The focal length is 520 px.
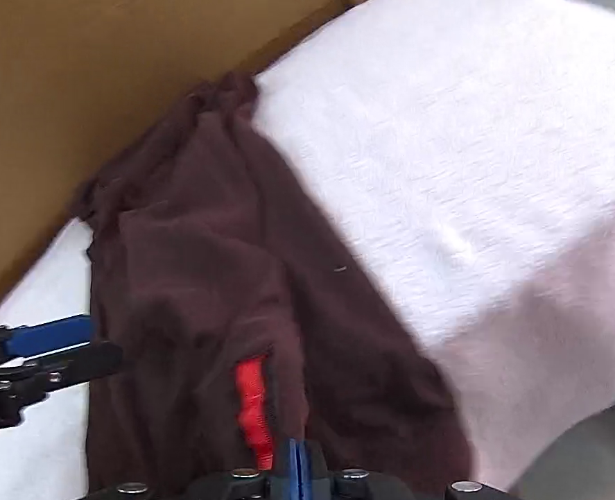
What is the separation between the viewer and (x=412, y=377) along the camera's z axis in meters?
0.201

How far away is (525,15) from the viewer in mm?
361

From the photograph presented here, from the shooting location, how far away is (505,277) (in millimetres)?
221

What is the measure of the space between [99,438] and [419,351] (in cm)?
20.8

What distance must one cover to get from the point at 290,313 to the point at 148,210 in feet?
0.689

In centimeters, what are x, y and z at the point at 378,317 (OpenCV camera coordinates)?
(3.2, 3.1, 23.0)

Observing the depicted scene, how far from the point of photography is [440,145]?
310 millimetres

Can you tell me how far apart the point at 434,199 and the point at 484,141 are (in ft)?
0.170

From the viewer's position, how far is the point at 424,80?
37.4 cm

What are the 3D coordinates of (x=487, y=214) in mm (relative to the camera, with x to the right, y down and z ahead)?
(92, -20, 251)

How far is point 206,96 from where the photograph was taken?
47.2 centimetres

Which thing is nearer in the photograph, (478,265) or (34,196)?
(478,265)

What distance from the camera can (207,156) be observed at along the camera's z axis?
424 millimetres

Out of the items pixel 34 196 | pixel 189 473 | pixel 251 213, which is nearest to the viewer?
pixel 189 473

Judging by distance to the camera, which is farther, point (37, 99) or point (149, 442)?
point (37, 99)

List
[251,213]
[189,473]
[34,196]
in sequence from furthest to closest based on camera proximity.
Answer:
1. [34,196]
2. [251,213]
3. [189,473]

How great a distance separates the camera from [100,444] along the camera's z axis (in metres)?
0.282

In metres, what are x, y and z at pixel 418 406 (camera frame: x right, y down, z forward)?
(0.046, 0.063, 0.198)

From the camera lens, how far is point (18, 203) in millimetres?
480

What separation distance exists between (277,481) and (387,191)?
0.772ft

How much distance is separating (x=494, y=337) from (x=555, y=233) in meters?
0.058

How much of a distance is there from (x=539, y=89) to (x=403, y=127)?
3.87 inches
